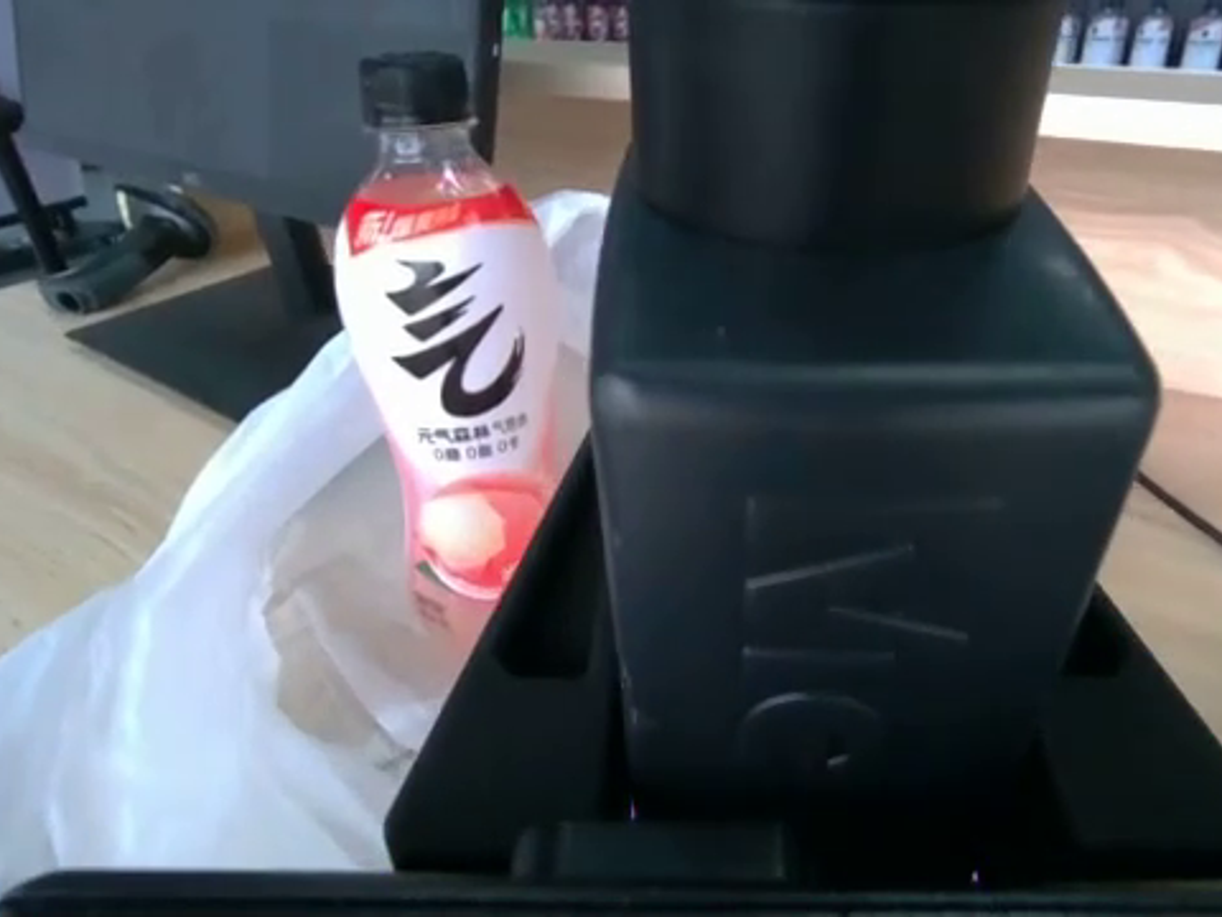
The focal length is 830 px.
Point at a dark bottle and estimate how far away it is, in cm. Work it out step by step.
Position in the image: (874, 385)
Edge pixels: (594, 419), (1151, 419)
Size in pixels = 1151 - 594 = 557 px
Actual size ≈ 3.3 cm
Distance = focal length * actual size / size in pixels = 830 * 3.3 / 557 = 4.9 cm
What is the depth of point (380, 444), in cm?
31.5
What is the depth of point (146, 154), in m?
0.540
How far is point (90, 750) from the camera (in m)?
0.219
